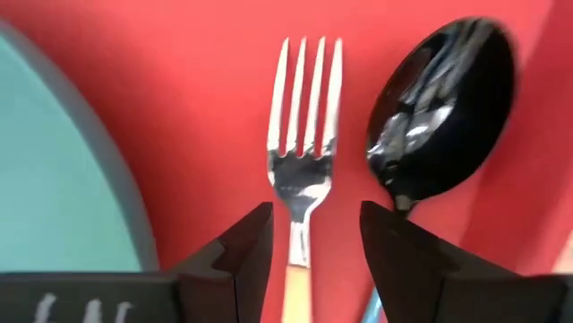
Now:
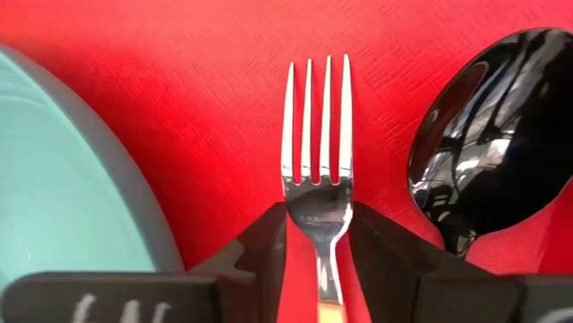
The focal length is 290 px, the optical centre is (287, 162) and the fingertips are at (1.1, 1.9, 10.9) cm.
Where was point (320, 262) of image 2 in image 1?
[294, 229]
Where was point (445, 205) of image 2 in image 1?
[396, 170]
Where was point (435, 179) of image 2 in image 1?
[389, 145]
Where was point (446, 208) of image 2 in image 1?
[396, 172]
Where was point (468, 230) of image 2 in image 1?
[414, 193]
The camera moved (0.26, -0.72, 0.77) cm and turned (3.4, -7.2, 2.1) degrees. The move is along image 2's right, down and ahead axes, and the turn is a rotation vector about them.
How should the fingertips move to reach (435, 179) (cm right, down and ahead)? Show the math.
Match in image 1: (389, 145)
Lens distortion: small
Without the rotation = (389, 145) rotated by (-3.4, 7.2, -2.1) degrees = (431, 157)
Shift in y = 157 - 179 = -22 px
Pixels from centre = 157 - 162 = -5 px
Depth = (focal length * move down - pixels from centre * move ahead) / shift = (290 * (-0.72) - (-5) * 0.77) / (-22) = (-208.8 - (-3.85)) / (-22) = -204.95 / (-22) = 9.3 cm
Right of the camera = (x - centre x) * depth / focal length = (435 - 287) * 9.3 / 290 = 4.7 cm
Down from the camera = (y - centre y) * depth / focal length = (179 - 162) * 9.3 / 290 = 0.5 cm
Offset = (right, down, depth) - fingertips = (4.7, 0.5, 9.3) - (1.1, 1.9, 10.9) = (3.6, -1.4, -1.6) cm
Between the fingers? maybe
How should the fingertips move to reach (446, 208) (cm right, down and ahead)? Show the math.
Match in image 1: (396, 172)
Lens distortion: small
Without the rotation = (396, 172) rotated by (-3.4, 7.2, -2.1) degrees = (441, 185)
Shift in y = 185 - 208 = -23 px
Pixels from centre = 185 - 162 = 23 px
Depth = (focal length * move down - pixels from centre * move ahead) / shift = (290 * (-0.72) - 23 * 0.77) / (-23) = (-208.8 - 17.71) / (-23) = -226.51 / (-23) = 9.8 cm
Right of the camera = (x - centre x) * depth / focal length = (446 - 287) * 9.8 / 290 = 5.4 cm
Down from the camera = (y - centre y) * depth / focal length = (208 - 162) * 9.8 / 290 = 1.6 cm
Offset = (right, down, depth) - fingertips = (5.4, 1.6, 9.8) - (1.1, 1.9, 10.9) = (4.3, -0.3, -1.1) cm
Between the fingers? maybe
